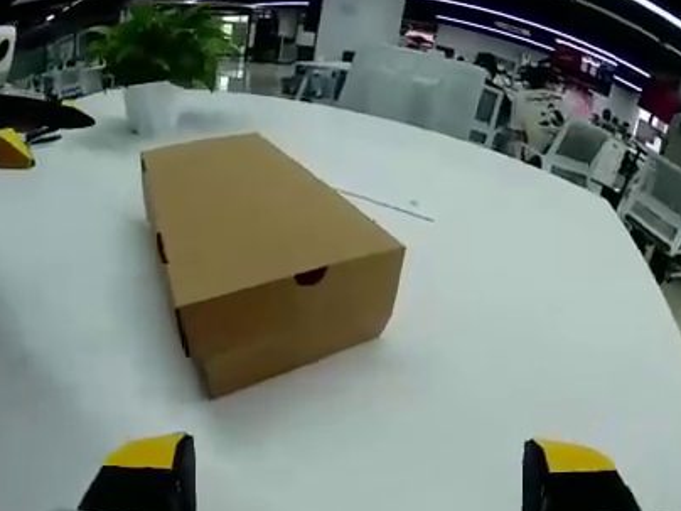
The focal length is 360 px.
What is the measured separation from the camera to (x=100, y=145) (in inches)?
25.99

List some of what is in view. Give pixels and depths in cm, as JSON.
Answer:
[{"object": "small notch", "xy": [311, 279], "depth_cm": 21.7}, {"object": "shoe box", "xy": [268, 257], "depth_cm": 21.9}, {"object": "plant", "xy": [164, 41], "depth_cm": 61.6}]

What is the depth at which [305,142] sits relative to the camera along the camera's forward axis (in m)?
0.729

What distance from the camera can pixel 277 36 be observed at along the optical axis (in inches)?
200.05

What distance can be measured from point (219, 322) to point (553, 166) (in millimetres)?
2457

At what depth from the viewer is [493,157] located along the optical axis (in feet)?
2.873

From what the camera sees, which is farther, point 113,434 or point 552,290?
point 552,290

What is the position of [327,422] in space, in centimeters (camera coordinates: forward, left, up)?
(22.8, 0.9, -11.6)

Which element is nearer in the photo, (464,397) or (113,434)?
(113,434)

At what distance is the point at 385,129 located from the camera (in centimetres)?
92.2

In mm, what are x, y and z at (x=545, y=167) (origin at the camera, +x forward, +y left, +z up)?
(2043, -1362, 612)

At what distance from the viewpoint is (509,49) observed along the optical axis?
4.859 metres

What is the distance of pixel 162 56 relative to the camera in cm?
63.1

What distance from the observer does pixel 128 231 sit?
387 millimetres

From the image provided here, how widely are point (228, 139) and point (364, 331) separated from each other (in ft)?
0.982

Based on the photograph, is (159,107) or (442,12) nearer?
(159,107)

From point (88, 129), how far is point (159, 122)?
29.5 cm

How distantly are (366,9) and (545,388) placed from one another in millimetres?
5698
